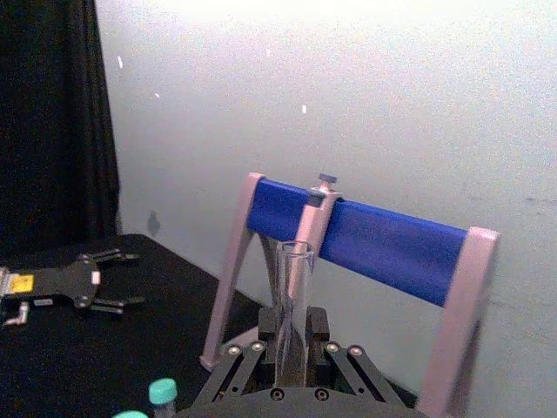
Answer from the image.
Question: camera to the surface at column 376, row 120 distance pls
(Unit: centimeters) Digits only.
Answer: 43.6

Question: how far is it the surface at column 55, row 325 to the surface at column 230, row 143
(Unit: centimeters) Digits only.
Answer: 42.3

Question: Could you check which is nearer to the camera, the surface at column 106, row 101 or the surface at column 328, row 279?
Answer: surface at column 328, row 279

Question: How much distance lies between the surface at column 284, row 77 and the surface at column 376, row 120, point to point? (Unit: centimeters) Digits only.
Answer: 17.1

